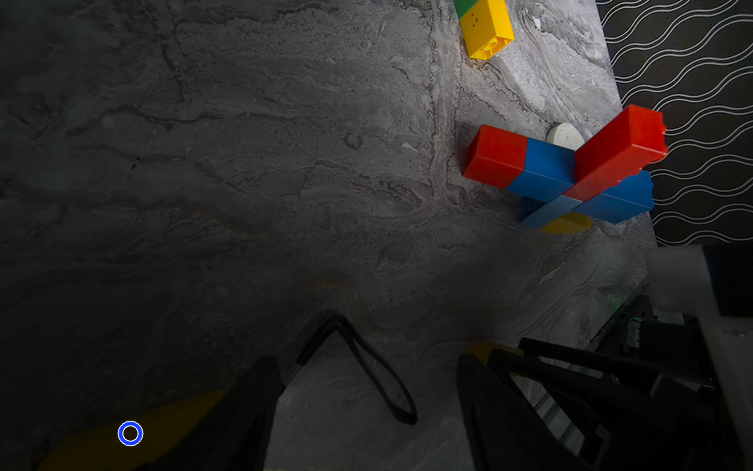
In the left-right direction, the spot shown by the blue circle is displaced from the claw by 8 centimetres left.
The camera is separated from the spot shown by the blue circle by 9 centimetres.
